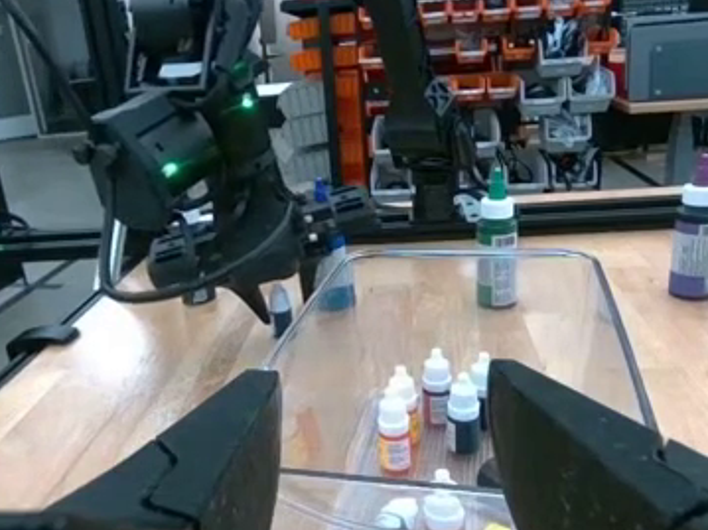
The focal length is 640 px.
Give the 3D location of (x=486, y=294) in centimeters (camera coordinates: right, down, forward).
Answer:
(8.1, 1.9, 40.2)

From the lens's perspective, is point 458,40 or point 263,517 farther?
point 458,40

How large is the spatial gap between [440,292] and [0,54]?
165.87 inches

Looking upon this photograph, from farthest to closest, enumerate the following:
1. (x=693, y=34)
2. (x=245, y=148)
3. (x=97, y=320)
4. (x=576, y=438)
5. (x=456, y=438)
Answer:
(x=693, y=34) → (x=97, y=320) → (x=245, y=148) → (x=456, y=438) → (x=576, y=438)

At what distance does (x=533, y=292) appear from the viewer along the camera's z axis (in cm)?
39.1

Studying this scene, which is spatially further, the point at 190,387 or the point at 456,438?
the point at 190,387

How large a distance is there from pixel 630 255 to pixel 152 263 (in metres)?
0.47

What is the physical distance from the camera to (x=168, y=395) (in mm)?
464

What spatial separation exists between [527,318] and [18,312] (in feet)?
9.57

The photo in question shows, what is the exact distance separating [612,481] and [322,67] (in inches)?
105.13

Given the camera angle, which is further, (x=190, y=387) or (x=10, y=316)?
(x=10, y=316)

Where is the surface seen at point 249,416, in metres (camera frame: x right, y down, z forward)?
(-0.013, 0.019, 0.080)

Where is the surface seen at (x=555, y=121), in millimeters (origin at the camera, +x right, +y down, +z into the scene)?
(695, -500, 2263)

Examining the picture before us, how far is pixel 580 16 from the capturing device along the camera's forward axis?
2.13 meters

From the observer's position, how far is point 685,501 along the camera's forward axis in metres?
0.06

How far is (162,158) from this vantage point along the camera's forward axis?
38.5 cm

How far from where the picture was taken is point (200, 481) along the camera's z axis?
63 millimetres

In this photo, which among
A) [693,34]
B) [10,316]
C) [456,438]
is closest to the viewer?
[456,438]

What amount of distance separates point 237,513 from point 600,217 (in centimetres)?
75.3

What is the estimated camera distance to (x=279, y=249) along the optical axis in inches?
17.40

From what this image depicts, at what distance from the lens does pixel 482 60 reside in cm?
223.3

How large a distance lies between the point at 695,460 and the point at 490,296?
334mm

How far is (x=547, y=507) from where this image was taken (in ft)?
0.28
